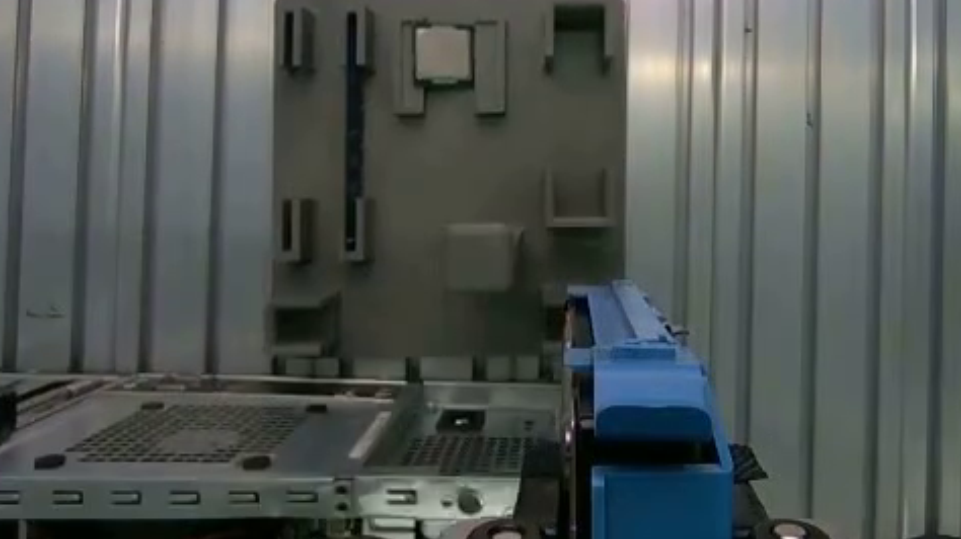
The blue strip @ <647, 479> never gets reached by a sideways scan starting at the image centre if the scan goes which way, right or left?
Left

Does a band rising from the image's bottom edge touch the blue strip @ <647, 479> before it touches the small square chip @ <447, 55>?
Yes

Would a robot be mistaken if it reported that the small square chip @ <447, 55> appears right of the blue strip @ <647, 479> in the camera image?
Yes

